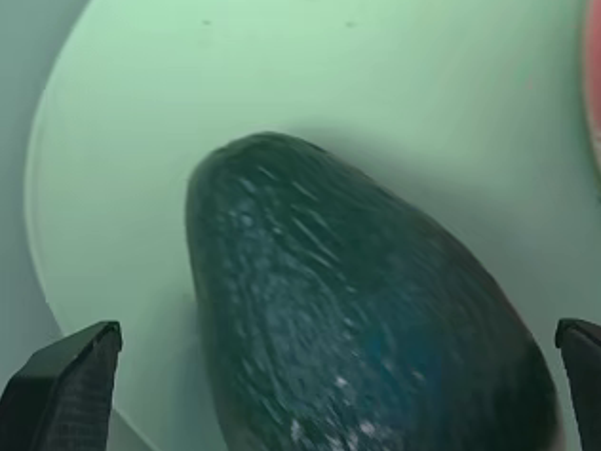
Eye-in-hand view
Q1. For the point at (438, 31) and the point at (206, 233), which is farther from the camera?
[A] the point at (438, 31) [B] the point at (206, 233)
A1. A

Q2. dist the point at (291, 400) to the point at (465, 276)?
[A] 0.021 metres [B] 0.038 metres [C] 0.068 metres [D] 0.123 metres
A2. B

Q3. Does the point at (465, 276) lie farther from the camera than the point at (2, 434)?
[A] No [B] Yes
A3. B

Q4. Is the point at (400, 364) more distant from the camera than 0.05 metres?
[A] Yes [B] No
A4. A

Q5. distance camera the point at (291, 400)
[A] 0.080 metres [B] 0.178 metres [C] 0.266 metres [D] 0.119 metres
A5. D

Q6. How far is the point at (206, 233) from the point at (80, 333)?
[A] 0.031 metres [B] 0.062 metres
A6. A

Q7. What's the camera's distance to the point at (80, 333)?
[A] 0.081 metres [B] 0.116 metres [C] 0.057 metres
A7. B

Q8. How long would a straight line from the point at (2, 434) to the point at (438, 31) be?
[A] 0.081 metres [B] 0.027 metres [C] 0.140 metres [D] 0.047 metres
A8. C

